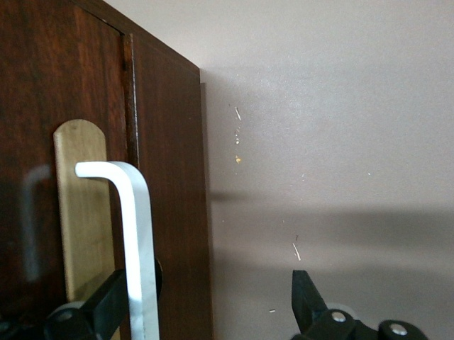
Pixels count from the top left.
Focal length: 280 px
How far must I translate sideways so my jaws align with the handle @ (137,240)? 3.0 centimeters left
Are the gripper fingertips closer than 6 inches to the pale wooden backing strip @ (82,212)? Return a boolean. true
